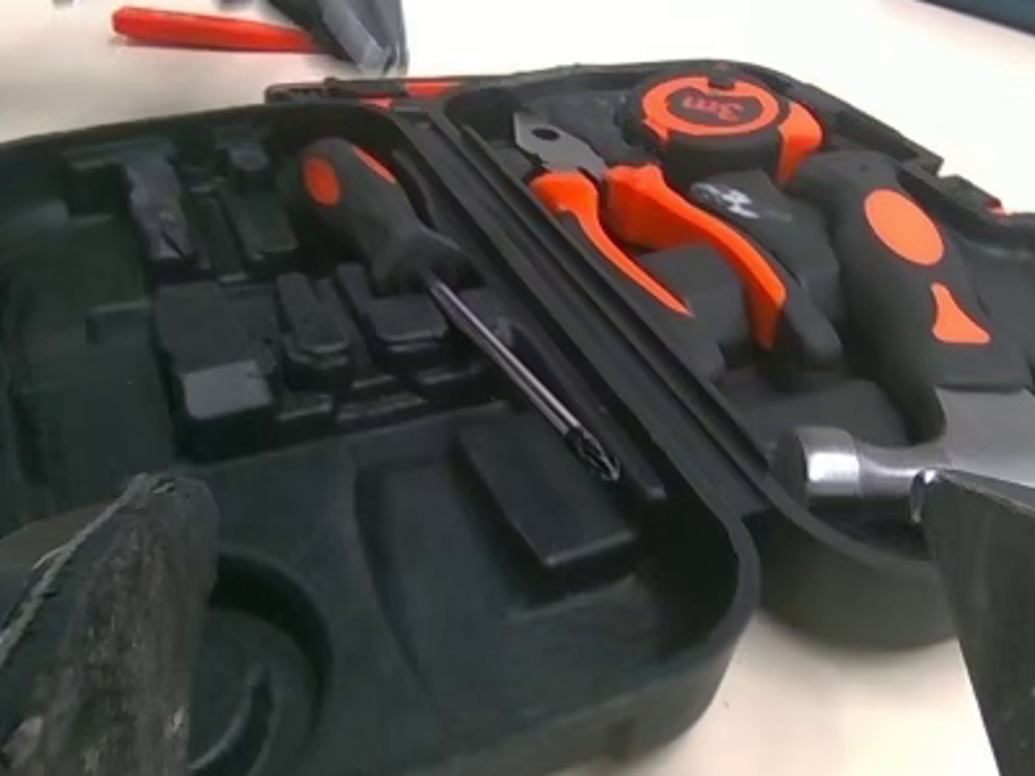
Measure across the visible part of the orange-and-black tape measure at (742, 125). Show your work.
Physical size ≈ 6.1 cm
Edge pixels: (634, 128), (818, 124)
Size in pixels = sqrt((818 - 634)^2 + (128 - 124)^2) = 184 px
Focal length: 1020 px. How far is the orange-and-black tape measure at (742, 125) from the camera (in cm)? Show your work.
Distance = focal length * physical size / size in pixels = 1020 * 6.1 / 184 = 33.8 cm
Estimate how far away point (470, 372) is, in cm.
24.4
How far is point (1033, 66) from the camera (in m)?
0.478
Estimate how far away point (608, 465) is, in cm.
21.3
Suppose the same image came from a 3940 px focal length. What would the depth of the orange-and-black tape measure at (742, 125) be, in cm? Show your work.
Distance = focal length * physical size / size in pixels = 3940 * 6.1 / 184 = 130.6 cm
